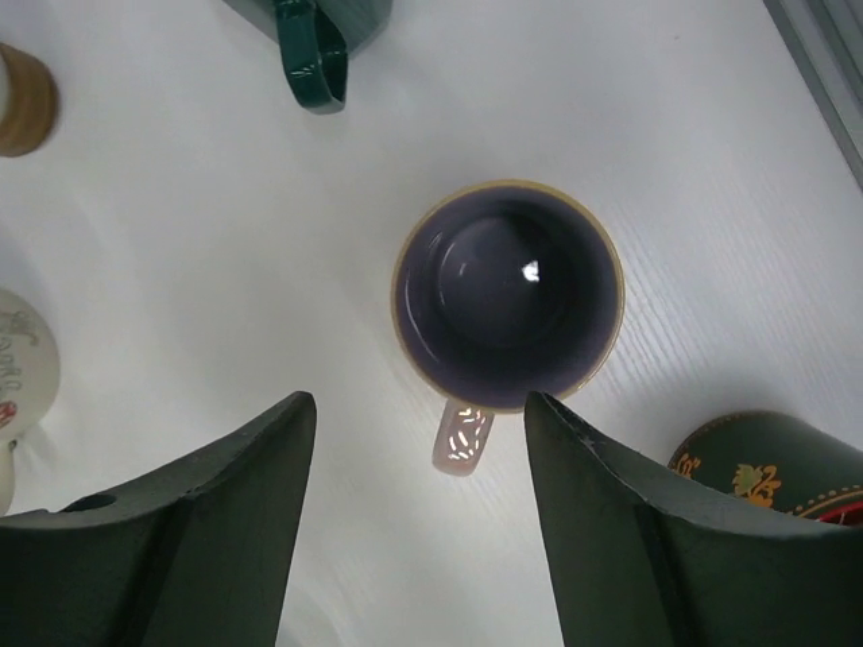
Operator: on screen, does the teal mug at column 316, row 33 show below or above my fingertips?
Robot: above
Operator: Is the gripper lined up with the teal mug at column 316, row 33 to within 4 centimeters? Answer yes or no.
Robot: no
